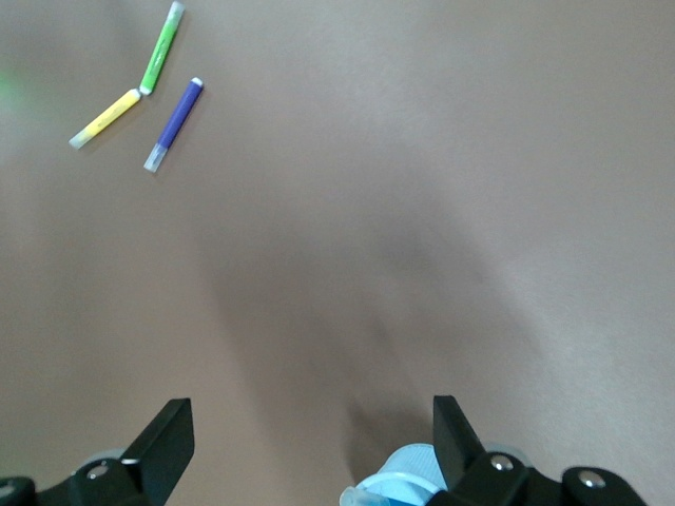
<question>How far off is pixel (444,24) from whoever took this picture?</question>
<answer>41.2 cm</answer>
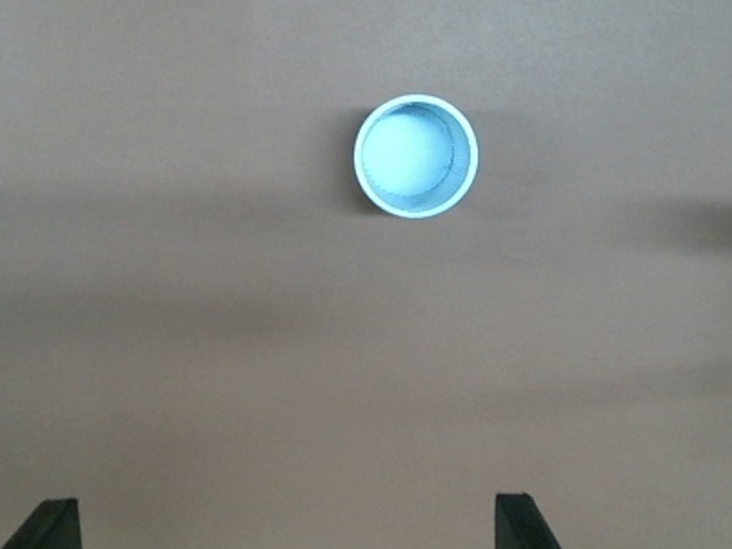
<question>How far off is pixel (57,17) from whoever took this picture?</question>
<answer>57.7 cm</answer>
